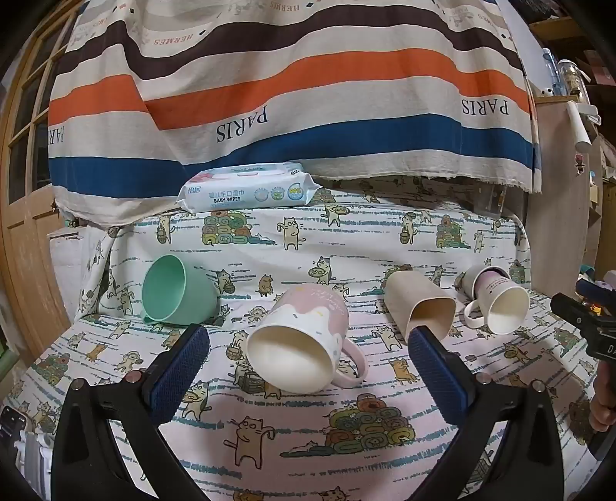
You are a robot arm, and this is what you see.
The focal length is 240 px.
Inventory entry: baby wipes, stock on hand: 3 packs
1. How far is the pink-and-white mug @ (300, 341) from where the picture was taken in cm? Format: JSON
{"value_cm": 23.0}
2. Camera distance of the hanging striped cloth @ (293, 89) in cm? Format: JSON
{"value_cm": 34.2}
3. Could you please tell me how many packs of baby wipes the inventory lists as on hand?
3 packs
4. Say the depth of the surface at (311, 180). In cm, please. Format: JSON
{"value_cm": 34.3}
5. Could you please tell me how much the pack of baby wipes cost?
I can't tell from the photo.
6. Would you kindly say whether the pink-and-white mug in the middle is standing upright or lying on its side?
It is lying on its side.
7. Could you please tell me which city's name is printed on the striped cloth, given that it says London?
The cloth actually says Paris, not London.
8. Please tell me the depth of the surface at (459, 184) as seen from the camera. In cm, please. Format: JSON
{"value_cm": 54.3}
